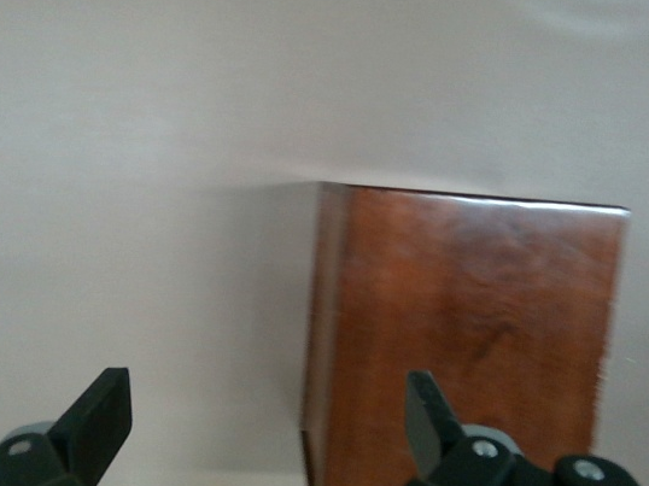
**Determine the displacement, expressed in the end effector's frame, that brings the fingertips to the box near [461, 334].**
right: 6.2 inches, then down: 2.6 inches, then forward: 9.9 inches

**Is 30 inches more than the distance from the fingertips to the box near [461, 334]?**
yes

